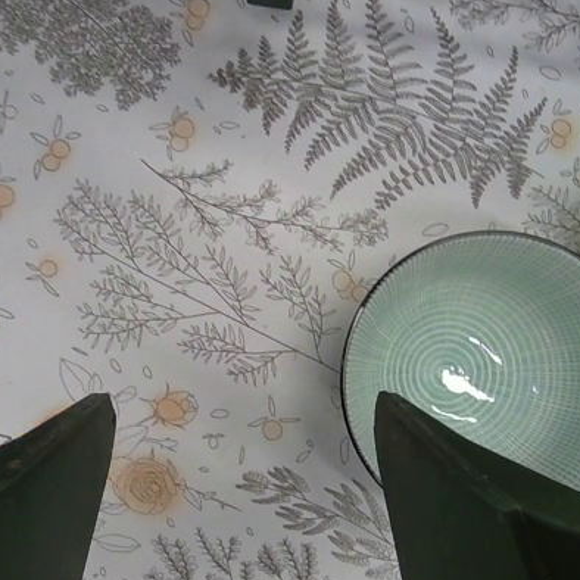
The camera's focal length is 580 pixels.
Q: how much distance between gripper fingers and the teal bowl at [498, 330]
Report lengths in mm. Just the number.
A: 143
